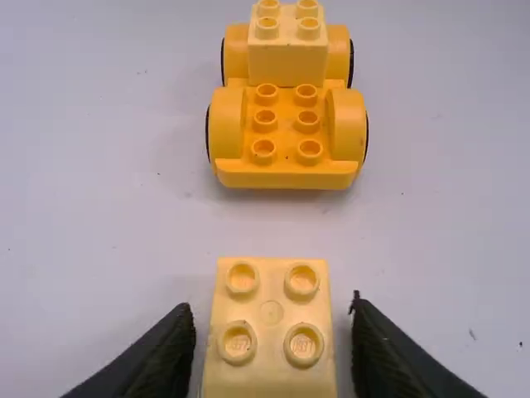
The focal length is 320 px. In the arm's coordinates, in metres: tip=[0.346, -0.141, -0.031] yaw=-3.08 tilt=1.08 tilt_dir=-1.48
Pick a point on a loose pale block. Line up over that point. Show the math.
Loose pale block: at (271, 331)
Spot straight below the gripper: (273, 319)
Error right in the picture ≈ 0.000 m
Error up in the picture ≈ -0.006 m
Picture right, in the arm's axes = (cos(yaw), sin(yaw)) = (cos(-3.08), sin(-3.08)) = (-0.998, -0.062)
Picture up, in the arm's axes = (-sin(yaw), cos(yaw)) = (0.062, -0.998)
Move = error right × picture right + error up × picture up = 0.000 × (-0.998, -0.062) + (-0.006) × (0.062, -0.998) = (0.000, 0.006) m
Target = tip + move = (0.346, -0.141) + (0.000, 0.006) = (0.346, -0.135) m
Distance to move = √(0.000² + 0.006²) = 0.006 m
Already lined up (within 0.02 m)? 0.006 < 0.02, so yes
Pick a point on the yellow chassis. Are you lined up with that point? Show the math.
Yellow chassis: at (286, 132)
Spot straight below the gripper: (273, 319)
Error right in the picture ≈ 0.006 m
Error up in the picture ≈ 0.064 m
Picture right, in the arm's axes = (cos(yaw), sin(yaw)) = (cos(-3.08), sin(-3.08)) = (-0.998, -0.062)
Picture up, in the arm's axes = (-sin(yaw), cos(yaw)) = (0.062, -0.998)
Move = error right × picture right + error up × picture up = 0.006 × (-0.998, -0.062) + 0.064 × (0.062, -0.998) = (-0.002, -0.064) m
Target = tip + move = (0.346, -0.141) + (-0.002, -0.064) = (0.344, -0.205) m
Distance to move = √((-0.002)² + (-0.064)²) = 0.064 m
Lined up (within 0.02 m)? 0.064 ≥ 0.02, so no
